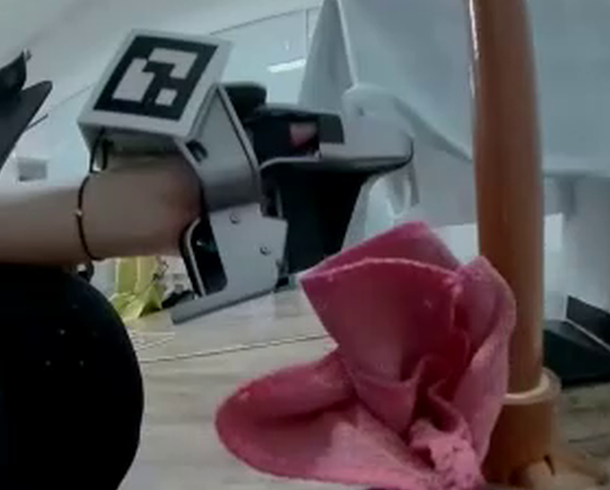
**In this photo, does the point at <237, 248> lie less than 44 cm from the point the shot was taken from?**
Yes.

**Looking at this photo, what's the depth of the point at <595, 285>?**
67.4 cm.

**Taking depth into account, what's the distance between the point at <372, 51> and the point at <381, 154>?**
31.9 cm.

